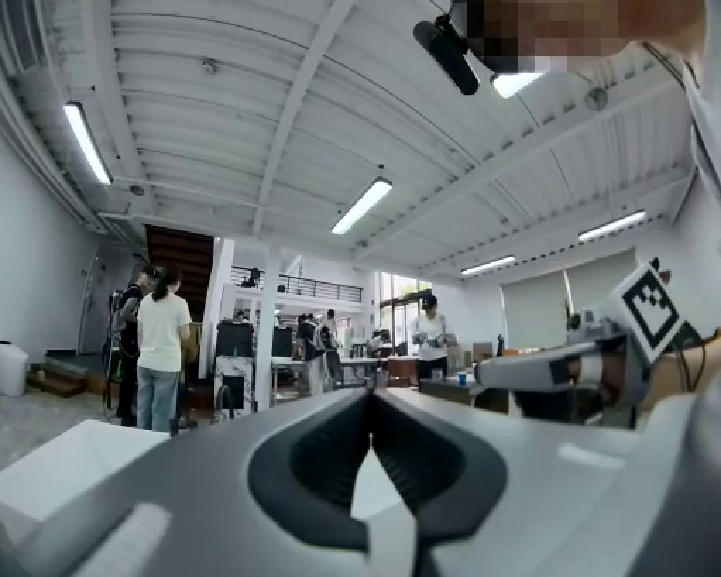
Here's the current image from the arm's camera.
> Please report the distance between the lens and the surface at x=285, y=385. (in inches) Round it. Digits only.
127
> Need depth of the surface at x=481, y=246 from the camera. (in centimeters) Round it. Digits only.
365
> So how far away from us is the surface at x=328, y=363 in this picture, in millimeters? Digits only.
2606
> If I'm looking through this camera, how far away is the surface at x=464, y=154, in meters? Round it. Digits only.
1.77
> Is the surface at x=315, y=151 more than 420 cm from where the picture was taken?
No
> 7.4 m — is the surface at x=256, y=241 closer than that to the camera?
Yes
